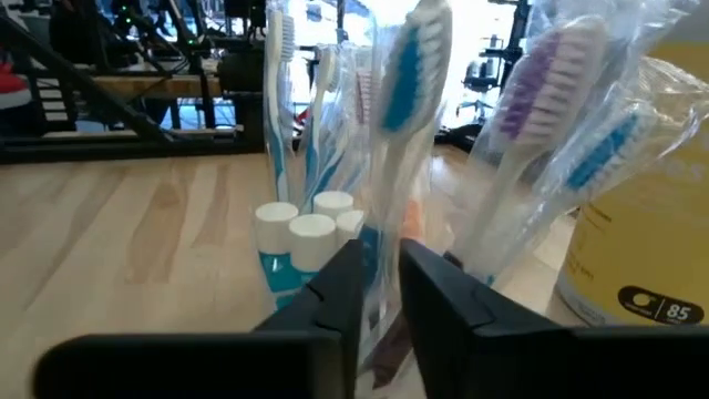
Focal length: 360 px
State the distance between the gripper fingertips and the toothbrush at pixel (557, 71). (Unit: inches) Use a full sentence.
Distance from the claw tips to the toothbrush at pixel (557, 71) is estimated at 2.6in.
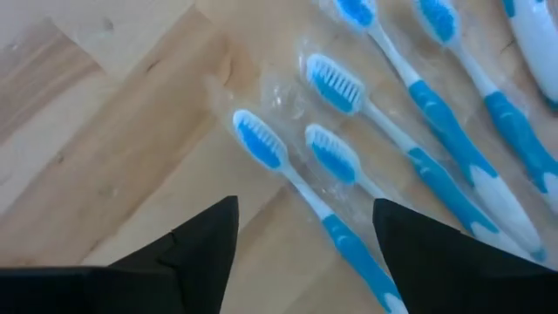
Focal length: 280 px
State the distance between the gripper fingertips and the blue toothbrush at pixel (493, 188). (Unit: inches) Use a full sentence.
Distance from the claw tips to the blue toothbrush at pixel (493, 188) is estimated at 5.8in.
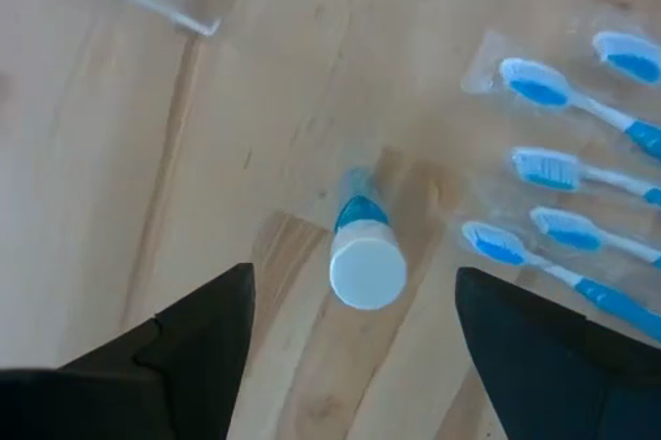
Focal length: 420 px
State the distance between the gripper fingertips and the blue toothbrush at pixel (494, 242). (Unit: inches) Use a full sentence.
Distance from the claw tips to the blue toothbrush at pixel (494, 242) is estimated at 6.3in.
